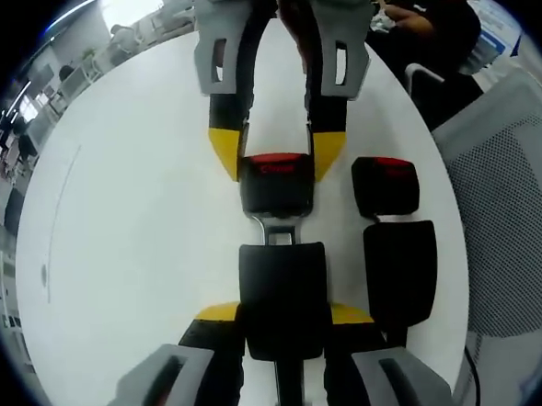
Estimate the distance from the camera to pixel (x=196, y=84).
1. 1.471 m
2. 0.212 m
3. 0.404 m
4. 0.771 m
2. 0.212 m
How far away does pixel (x=177, y=197) sit from the point where this was shot?
1. 0.152 m
2. 0.294 m
1. 0.152 m
Please determine how far apart pixel (x=196, y=84) and pixel (x=326, y=140) are.
1. 0.202 m
2. 0.123 m
1. 0.202 m
Tell me the distance from the camera to pixel (x=178, y=275).
1. 0.221 m
2. 0.075 m
3. 0.380 m
4. 0.129 m
4. 0.129 m
Pixel (x=326, y=140) — depth?
1. 0.119 m
2. 0.220 m
1. 0.119 m
Of pixel (x=144, y=118) and pixel (x=207, y=255), is the latter farther from the camera?
1. No
2. Yes
1. No
Distance of pixel (x=185, y=228) from the lens?
1. 0.142 m
2. 0.091 m
1. 0.142 m
